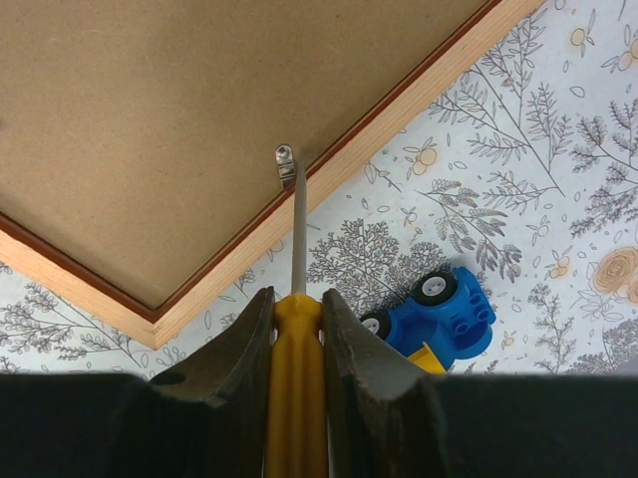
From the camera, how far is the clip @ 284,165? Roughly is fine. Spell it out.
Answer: twenty-one centimetres
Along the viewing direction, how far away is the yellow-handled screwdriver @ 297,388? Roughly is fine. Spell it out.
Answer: ten centimetres
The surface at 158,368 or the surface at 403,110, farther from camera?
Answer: the surface at 158,368
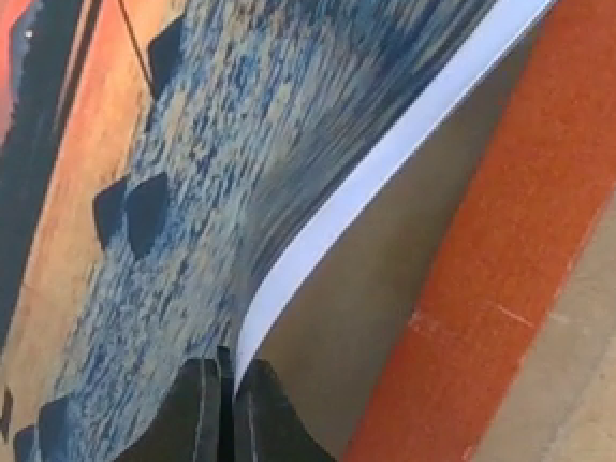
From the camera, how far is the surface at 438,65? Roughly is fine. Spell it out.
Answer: sixteen centimetres
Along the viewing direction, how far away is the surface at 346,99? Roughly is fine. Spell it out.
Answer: seventeen centimetres
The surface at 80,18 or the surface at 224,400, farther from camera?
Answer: the surface at 80,18
